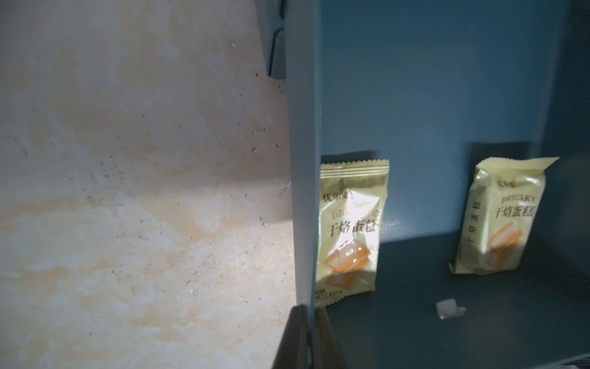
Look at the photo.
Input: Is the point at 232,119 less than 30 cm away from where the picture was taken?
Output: yes
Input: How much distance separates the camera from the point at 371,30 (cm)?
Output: Around 10.5 cm.
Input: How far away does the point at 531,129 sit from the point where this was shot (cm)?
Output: The point at 531,129 sits about 13.5 cm away.
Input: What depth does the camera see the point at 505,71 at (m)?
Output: Somewhere near 0.125 m.
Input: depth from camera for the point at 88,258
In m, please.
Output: It's about 0.169 m away.
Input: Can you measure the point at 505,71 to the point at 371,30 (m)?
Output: approx 0.090 m
